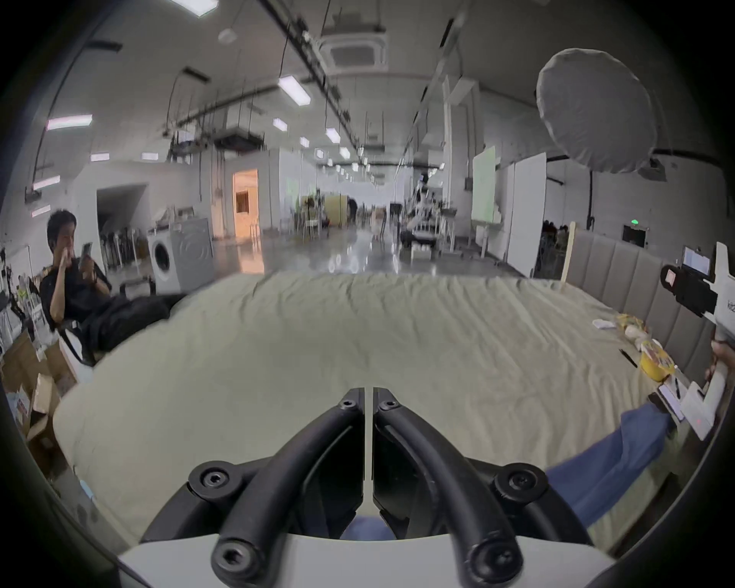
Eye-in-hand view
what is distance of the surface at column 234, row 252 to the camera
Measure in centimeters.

449.7 centimeters

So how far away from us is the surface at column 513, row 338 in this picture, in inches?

19.4 inches

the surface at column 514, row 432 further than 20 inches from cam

No

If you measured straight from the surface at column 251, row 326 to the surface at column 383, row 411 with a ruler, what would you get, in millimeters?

559 millimeters

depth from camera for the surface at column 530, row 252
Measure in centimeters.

242.4 centimeters

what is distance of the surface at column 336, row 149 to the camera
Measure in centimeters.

654.8 centimeters

